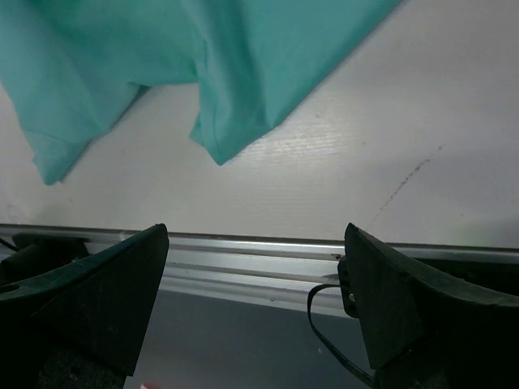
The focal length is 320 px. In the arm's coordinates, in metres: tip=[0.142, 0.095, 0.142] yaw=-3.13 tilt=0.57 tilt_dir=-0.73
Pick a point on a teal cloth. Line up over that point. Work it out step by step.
Teal cloth: pixel (78, 58)
Spot straight below the gripper: (334, 140)
Error right in the image ≈ -0.279 m
Error up in the image ≈ 0.053 m
Image right, in the arm's axes = (cos(yaw), sin(yaw)) = (cos(-3.13), sin(-3.13)) = (-1.000, -0.012)
Image up, in the arm's axes = (-sin(yaw), cos(yaw)) = (0.012, -1.000)
Move = error right * image right + error up * image up = -0.279 * (-1.000, -0.012) + 0.053 * (0.012, -1.000) = (0.280, -0.050) m
New position = tip + move = (0.142, 0.095) + (0.280, -0.050) = (0.422, 0.045) m
Distance to move = sqrt(0.280^2 + (-0.050)^2) = 0.284 m
Lined up before moving (within 0.02 m)? 0.284 >= 0.02, so no
